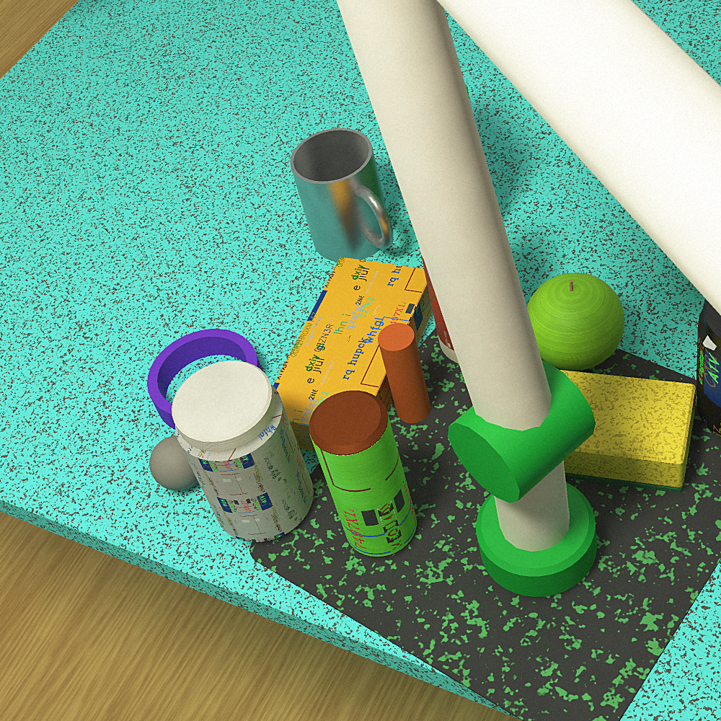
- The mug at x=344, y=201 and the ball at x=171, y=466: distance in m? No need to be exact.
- Around 0.27m, point to point.
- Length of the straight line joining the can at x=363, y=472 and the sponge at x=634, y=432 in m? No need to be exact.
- About 0.20m, straight-line.
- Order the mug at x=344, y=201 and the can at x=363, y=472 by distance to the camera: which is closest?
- The can, it seems.
